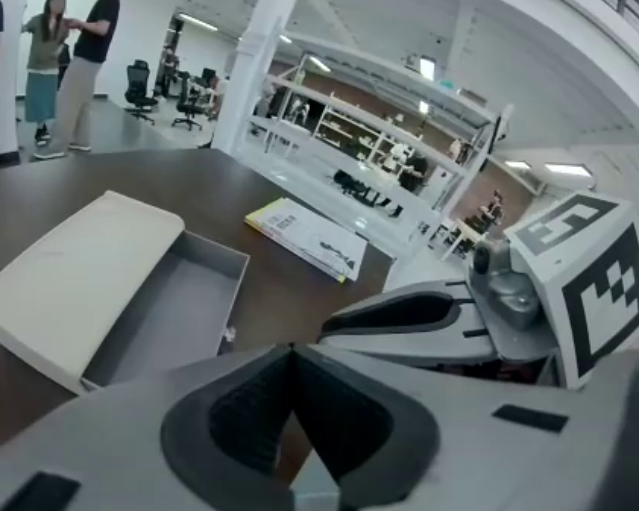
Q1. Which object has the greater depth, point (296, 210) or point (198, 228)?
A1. Point (296, 210).

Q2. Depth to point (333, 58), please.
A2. Around 71.7 inches.

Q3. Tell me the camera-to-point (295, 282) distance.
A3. Around 17.1 inches.

